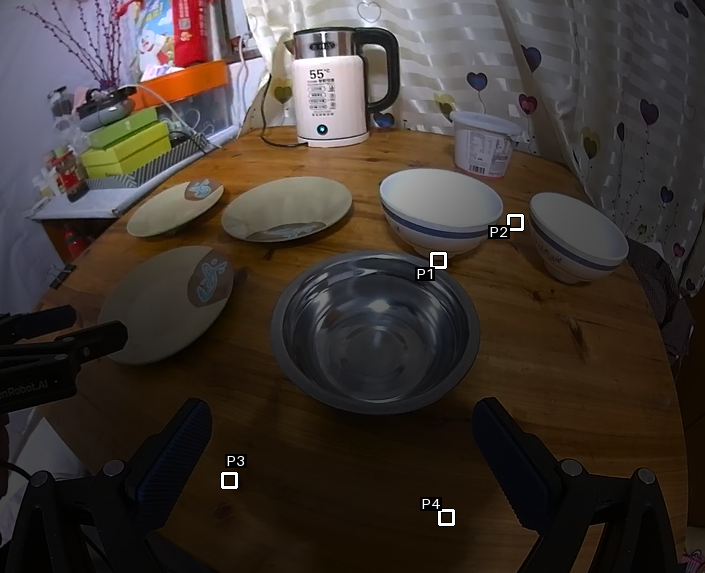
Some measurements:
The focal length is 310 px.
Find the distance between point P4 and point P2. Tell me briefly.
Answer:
Around 332 mm.
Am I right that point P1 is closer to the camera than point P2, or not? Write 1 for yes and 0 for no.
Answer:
1
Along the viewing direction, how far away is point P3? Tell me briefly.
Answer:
Close to 149 mm.
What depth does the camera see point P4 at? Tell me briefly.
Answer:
Estimated at 131 mm.
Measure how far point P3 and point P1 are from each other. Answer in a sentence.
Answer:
I'd say 251 mm.
